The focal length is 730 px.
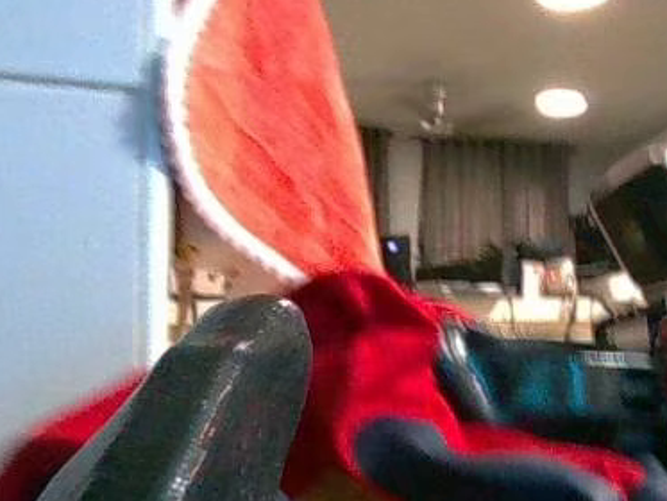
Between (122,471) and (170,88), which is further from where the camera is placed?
(170,88)

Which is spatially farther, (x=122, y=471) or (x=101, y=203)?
(x=101, y=203)

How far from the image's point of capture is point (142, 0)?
0.33 m

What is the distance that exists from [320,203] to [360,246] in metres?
0.04

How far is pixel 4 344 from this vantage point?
1.036 ft

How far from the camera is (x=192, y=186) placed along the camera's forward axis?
345 millimetres

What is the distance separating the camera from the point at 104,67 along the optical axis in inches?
12.77

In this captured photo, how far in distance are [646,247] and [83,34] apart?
0.24 metres

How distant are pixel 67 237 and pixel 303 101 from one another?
0.467 ft

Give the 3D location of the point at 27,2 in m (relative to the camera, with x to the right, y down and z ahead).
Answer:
(-0.123, -0.101, 0.312)

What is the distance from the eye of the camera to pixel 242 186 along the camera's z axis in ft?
1.22

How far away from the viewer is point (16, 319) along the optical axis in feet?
1.04

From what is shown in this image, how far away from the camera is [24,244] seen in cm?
31.9

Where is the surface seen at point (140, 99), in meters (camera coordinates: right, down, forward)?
(-0.084, -0.066, 0.333)

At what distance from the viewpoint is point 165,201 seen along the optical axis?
345 millimetres

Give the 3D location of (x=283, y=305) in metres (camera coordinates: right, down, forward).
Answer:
(-0.006, 0.007, 0.094)

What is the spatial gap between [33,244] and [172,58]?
0.10m

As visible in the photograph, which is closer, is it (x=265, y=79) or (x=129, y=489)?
(x=129, y=489)

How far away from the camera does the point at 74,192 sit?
1.071ft

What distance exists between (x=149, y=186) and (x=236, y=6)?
9.5 cm

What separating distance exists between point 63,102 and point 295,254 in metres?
0.14
